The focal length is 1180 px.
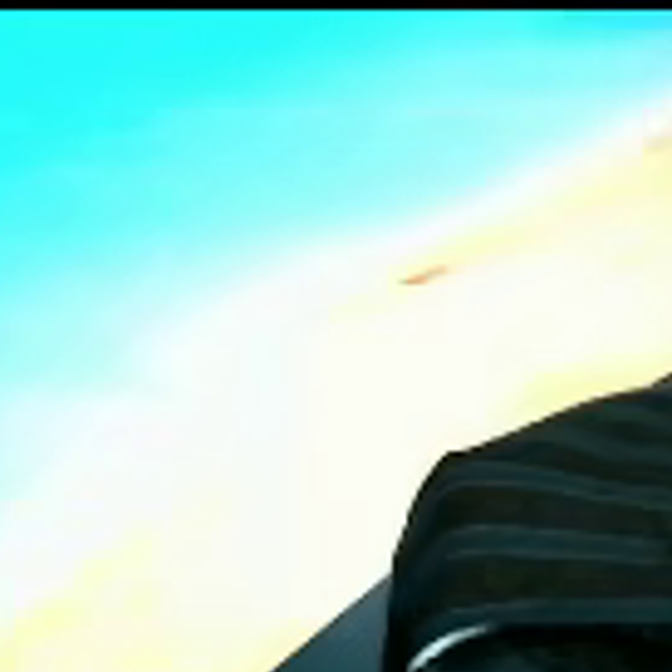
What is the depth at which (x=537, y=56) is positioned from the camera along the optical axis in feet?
1.341

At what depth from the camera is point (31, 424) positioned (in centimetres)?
39.1

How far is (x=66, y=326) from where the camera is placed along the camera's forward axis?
391 millimetres

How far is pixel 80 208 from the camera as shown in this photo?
1.280 feet

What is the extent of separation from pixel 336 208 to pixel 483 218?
0.051m

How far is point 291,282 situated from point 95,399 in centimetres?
7.6

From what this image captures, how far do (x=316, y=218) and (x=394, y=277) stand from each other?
3.3 cm

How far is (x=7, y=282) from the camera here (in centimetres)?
38.8

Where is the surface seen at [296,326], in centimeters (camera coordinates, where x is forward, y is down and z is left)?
(40.1, -0.3, 1.3)

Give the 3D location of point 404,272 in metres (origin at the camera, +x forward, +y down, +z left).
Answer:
(0.406, -0.022, -0.023)

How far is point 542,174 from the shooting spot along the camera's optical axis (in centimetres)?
41.0

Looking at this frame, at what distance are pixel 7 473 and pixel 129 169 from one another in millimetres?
108

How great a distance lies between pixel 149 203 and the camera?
0.393m

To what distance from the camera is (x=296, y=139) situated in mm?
399

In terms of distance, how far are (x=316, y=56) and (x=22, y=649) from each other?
0.726 ft

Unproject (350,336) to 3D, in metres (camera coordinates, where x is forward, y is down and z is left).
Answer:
(0.404, 0.000, -0.005)

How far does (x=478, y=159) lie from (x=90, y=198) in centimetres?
13.0

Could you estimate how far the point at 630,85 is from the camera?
413 millimetres
